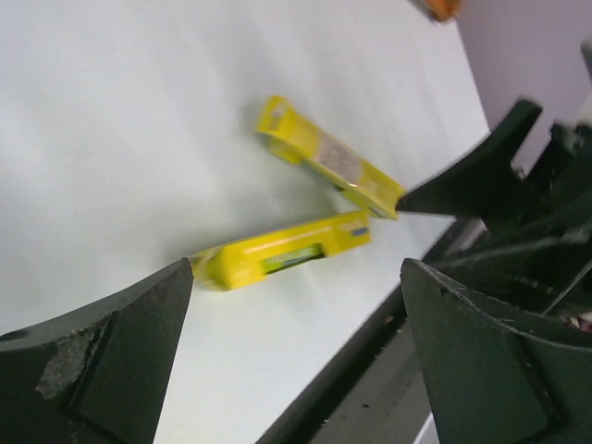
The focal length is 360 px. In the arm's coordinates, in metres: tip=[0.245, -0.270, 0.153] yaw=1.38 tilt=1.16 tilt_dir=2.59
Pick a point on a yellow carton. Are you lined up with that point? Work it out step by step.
Yellow carton: pixel (243, 263)
Spot straight below the gripper: (174, 273)
Gap right in the picture ≈ 0.034 m
Gap up in the picture ≈ 0.007 m
Picture right, in the arm's axes = (cos(yaw), sin(yaw)) = (cos(1.38), sin(1.38)) = (0.190, 0.982)
Picture up, in the arm's axes = (-sin(yaw), cos(yaw)) = (-0.982, 0.190)
Move = gap right * picture right + gap up * picture up = 0.034 * (0.190, 0.982) + 0.007 * (-0.982, 0.190) = (0.000, 0.035) m
Target = tip + move = (0.245, -0.270) + (0.000, 0.035) = (0.245, -0.235) m
Distance to move = sqrt(0.000^2 + 0.035^2) = 0.035 m
Lined up (within 0.02 m)? 0.035 >= 0.02, so no
